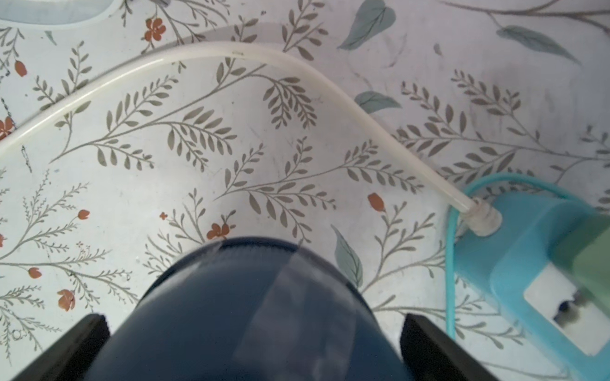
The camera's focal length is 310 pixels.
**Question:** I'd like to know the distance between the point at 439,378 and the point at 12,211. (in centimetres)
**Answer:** 22.0 cm

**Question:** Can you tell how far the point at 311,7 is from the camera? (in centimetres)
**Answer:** 16.1 cm

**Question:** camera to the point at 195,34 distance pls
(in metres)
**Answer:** 0.159 m

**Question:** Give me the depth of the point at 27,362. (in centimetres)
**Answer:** 16.8 cm

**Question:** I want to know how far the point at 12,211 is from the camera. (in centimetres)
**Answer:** 16.0 cm

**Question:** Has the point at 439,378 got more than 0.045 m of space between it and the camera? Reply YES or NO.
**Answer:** YES

